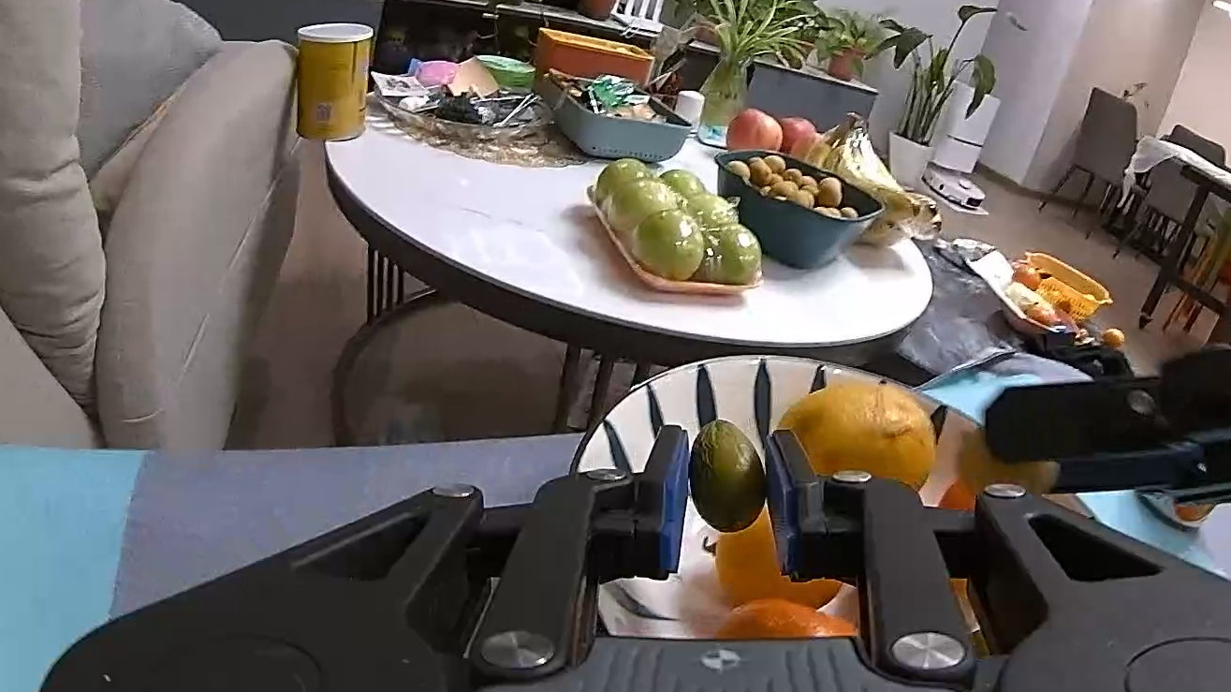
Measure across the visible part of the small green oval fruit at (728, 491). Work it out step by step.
True size ≈ 2.5 cm
Endpoints: (724, 421), (731, 532)
Size in pixels = √((731 - 724)² + (532 - 421)²) = 111 px
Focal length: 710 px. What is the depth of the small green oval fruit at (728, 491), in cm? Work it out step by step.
Distance from the camera = focal length × true size / size in pixels = 710 × 2.5 / 111 = 16.0 cm
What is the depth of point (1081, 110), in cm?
415.1
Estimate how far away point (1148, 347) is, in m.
2.380
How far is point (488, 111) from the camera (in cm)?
83.2
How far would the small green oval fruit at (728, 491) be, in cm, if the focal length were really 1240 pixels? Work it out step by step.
Distance from the camera = focal length × true size / size in pixels = 1240 × 2.5 / 111 = 27.9 cm
